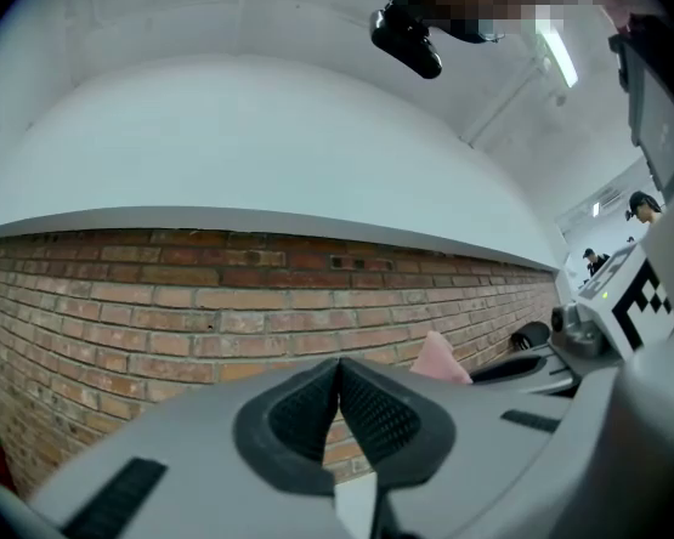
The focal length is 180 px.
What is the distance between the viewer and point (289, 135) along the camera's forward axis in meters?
0.513

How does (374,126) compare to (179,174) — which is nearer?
(179,174)

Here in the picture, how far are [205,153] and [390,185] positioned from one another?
0.572 m

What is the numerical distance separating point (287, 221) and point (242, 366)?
14.20 inches

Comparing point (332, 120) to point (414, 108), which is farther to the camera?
point (414, 108)

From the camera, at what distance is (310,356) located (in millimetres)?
427

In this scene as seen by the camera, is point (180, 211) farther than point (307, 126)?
No

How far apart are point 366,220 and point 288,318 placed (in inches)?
12.76

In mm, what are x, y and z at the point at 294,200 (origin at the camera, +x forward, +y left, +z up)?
(413, 101, 164)

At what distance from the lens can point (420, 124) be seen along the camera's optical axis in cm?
109.2

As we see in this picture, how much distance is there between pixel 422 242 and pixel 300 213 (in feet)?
1.380

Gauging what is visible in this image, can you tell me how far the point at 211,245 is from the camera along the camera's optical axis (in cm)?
44.4

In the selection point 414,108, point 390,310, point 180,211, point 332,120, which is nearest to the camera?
point 180,211

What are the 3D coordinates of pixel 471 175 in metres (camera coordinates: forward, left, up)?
(1.015, -0.939, 0.656)

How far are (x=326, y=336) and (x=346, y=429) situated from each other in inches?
9.85

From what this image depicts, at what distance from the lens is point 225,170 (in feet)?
1.253

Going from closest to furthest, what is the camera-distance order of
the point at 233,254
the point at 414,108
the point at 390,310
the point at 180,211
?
the point at 180,211
the point at 233,254
the point at 390,310
the point at 414,108

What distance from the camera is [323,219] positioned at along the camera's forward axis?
433 mm

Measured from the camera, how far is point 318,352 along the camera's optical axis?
1.428ft

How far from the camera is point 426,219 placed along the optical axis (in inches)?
22.41

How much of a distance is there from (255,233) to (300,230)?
14.4 centimetres

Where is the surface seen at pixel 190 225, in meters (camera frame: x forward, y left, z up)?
(0.384, 0.375, 0.113)

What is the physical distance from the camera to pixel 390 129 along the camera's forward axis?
0.810 m
